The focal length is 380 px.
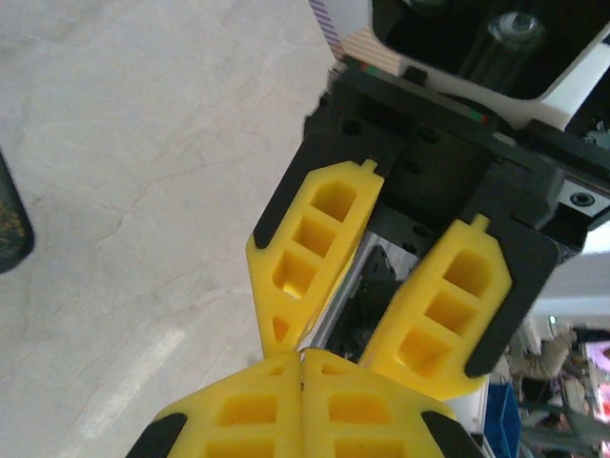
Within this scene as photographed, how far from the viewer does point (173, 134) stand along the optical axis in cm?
33.2

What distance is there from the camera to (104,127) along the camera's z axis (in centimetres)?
28.4

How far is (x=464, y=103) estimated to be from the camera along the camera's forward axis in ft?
0.387

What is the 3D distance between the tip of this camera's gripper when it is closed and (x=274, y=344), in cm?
1.0

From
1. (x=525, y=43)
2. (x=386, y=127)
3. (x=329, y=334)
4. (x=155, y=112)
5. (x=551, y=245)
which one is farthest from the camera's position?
(x=329, y=334)

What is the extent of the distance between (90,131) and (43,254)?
0.316ft

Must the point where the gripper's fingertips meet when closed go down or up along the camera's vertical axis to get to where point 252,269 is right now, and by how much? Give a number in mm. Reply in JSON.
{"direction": "up", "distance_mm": 24}

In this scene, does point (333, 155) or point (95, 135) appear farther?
point (95, 135)

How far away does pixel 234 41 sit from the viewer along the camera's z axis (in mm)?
412

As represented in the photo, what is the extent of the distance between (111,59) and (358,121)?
27.0 centimetres

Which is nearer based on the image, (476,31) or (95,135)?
(476,31)

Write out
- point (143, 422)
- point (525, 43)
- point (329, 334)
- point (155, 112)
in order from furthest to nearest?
point (329, 334)
point (155, 112)
point (143, 422)
point (525, 43)

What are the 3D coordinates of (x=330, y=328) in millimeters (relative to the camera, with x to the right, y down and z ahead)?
(38, 121, 461)

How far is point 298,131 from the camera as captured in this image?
479 mm

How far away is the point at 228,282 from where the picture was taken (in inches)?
13.92

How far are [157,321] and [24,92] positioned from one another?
0.184 m

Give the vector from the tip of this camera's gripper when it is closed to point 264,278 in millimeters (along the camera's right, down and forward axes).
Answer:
(-10, -22, 9)

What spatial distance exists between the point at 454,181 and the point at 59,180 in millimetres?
254

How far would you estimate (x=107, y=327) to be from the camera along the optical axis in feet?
0.865

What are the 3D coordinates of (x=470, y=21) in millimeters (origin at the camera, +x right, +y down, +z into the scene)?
(35, -43, 76)

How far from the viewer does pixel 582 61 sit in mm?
71

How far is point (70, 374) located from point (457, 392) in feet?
0.809

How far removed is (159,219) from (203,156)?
3.18 inches

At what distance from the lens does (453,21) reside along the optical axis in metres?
0.079

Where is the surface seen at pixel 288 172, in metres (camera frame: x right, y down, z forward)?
(-0.003, -0.017, 0.108)

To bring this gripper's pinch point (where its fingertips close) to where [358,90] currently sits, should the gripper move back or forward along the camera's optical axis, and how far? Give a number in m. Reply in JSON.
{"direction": "forward", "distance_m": 0.019}

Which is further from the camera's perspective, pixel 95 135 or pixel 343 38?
pixel 343 38
